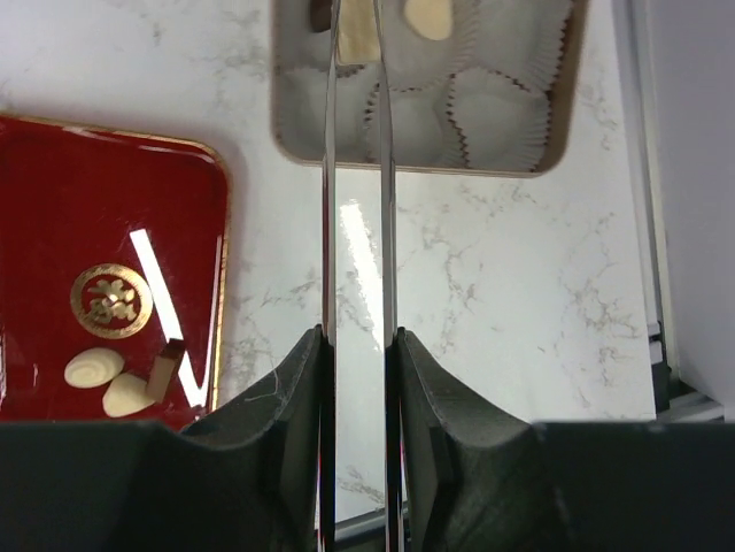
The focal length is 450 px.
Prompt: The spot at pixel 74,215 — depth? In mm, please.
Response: 306

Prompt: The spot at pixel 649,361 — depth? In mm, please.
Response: 392

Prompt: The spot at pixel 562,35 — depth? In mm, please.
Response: 285

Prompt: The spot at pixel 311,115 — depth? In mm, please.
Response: 306

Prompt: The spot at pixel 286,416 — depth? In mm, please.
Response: 79

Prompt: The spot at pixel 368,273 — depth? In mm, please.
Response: 343

